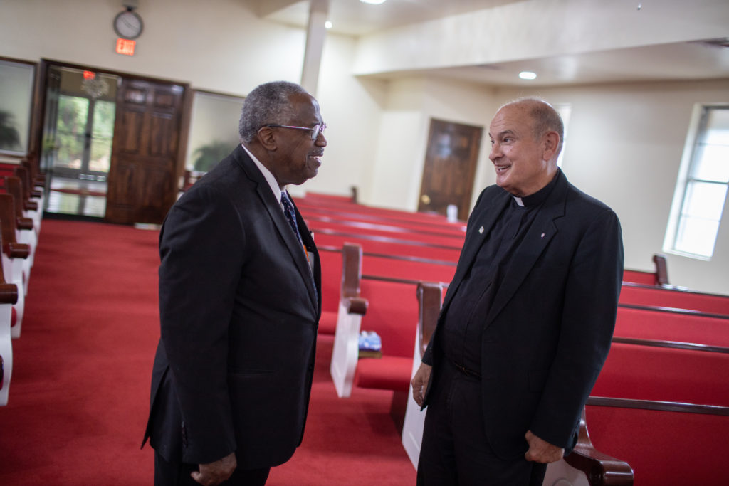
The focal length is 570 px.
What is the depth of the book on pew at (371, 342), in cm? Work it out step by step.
Opposite edges: (370, 331), (370, 358)
Physical size ~ 13.2 cm
Apparent size = 358 - 331 = 27 px
Distance from the camera = focal length * physical size / apparent size = 570 * 13.2 / 27 = 278.7 cm
